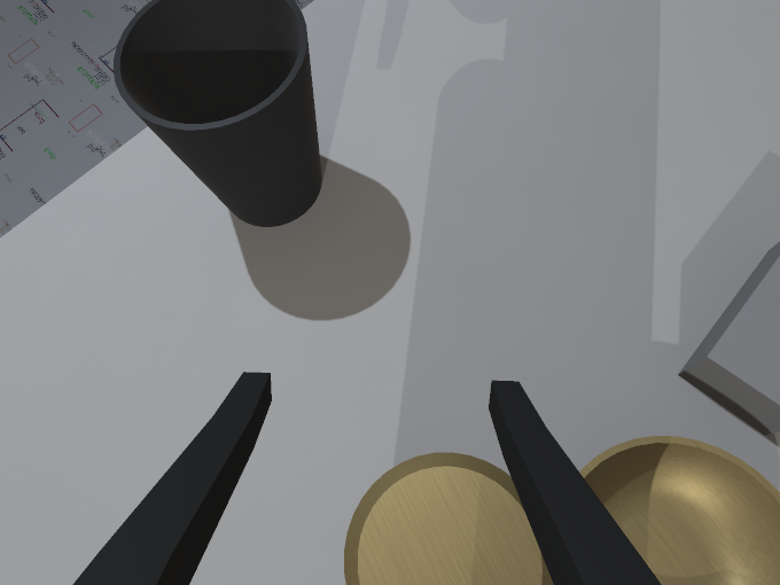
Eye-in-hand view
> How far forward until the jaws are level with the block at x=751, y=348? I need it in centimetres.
8.3
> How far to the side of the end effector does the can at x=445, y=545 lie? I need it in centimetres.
right 1.7
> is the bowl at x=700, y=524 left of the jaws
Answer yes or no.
no
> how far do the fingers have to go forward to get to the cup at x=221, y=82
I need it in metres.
0.178
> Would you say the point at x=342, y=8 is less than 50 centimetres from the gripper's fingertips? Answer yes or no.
yes
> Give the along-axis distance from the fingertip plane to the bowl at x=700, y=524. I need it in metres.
0.057
